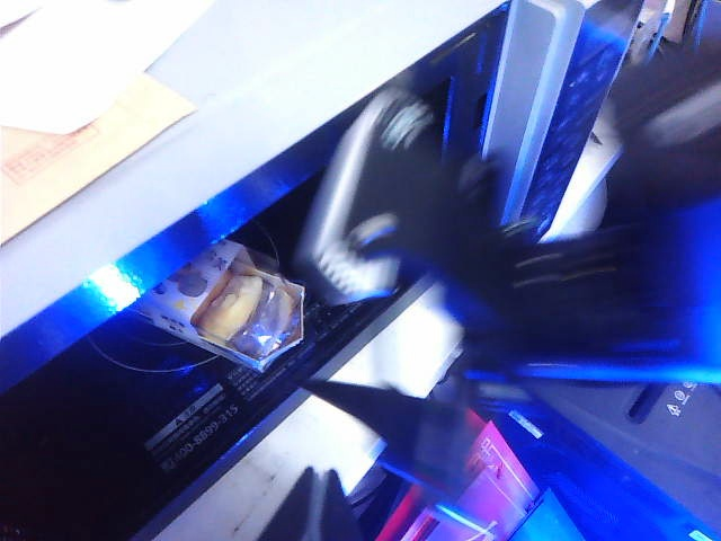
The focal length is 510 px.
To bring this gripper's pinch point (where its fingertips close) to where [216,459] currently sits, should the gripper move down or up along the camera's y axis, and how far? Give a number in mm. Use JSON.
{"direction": "down", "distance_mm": 88}

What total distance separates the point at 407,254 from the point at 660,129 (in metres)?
0.080

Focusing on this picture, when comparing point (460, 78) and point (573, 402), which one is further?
point (573, 402)

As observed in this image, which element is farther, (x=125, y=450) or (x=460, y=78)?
(x=125, y=450)

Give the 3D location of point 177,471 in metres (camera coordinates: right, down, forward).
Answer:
(-0.127, 0.132, 0.339)

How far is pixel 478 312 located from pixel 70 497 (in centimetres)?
28.6

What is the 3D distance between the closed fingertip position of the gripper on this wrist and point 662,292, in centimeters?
10.3

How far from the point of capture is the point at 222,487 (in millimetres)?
366

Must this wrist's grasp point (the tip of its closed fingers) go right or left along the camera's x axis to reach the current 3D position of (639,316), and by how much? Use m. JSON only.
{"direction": "right", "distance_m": 0.091}

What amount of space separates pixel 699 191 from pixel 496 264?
0.323ft

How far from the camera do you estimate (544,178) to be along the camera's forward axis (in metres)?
0.357

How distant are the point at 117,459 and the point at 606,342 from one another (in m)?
0.314

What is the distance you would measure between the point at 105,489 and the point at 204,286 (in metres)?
0.142

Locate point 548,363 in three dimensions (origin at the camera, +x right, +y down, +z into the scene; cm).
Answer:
(6.5, 3.4, 18.8)

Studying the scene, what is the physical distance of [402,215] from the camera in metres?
0.171

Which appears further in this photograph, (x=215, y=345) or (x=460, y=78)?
(x=215, y=345)

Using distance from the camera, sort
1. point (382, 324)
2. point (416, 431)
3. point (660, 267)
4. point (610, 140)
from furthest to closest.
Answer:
point (610, 140) → point (382, 324) → point (416, 431) → point (660, 267)

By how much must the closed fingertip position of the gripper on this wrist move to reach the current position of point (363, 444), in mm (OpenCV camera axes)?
(4, 97, 305)

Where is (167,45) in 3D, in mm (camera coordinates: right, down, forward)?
(-89, -99, 226)

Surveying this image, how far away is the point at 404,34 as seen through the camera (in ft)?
0.749

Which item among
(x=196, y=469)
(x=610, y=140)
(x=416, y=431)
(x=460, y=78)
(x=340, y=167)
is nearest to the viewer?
(x=340, y=167)

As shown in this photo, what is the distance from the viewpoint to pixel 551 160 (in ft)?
1.125

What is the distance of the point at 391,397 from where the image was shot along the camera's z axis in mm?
208

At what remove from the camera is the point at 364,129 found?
17.3 centimetres

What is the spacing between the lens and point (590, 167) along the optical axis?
1.792 ft

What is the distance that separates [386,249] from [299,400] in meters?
0.243

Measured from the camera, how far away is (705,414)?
2.026 ft
